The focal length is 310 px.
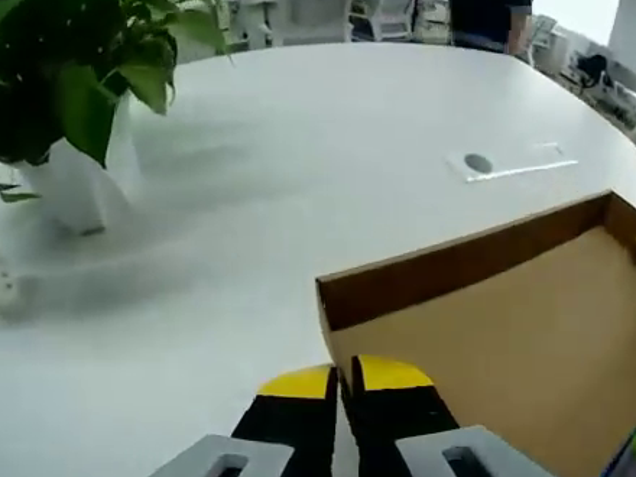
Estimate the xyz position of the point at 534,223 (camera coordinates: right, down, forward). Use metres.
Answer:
(0.137, -0.009, 0.160)

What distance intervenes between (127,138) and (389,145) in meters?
0.328

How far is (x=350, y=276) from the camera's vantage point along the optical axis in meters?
0.142

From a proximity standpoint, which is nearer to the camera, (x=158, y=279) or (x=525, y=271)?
(x=525, y=271)

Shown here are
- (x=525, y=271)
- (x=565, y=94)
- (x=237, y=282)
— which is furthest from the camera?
(x=565, y=94)

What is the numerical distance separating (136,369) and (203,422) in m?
0.072

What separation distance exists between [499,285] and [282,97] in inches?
17.51

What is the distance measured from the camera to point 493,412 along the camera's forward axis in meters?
0.125

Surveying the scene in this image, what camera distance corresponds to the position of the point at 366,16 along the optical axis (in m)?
2.030

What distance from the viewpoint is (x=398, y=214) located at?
0.991ft

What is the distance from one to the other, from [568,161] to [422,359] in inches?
18.88

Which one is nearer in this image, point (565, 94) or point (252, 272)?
point (252, 272)

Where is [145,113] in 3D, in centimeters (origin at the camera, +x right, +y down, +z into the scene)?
(-33.0, -23.1, 47.8)

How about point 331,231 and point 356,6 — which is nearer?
point 331,231

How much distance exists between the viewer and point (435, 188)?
32.8 cm

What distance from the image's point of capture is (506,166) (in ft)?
1.180

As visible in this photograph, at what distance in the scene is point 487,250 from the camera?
16.0 centimetres

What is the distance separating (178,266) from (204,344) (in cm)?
8.3

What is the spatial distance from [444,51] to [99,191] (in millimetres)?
919

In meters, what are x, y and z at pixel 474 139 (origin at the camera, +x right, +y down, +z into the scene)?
(0.234, -0.148, 0.401)

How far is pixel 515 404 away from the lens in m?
0.127

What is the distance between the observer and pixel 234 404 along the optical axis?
18.9 cm

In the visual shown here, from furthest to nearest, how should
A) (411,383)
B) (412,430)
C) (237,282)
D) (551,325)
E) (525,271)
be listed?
(237,282)
(525,271)
(551,325)
(411,383)
(412,430)
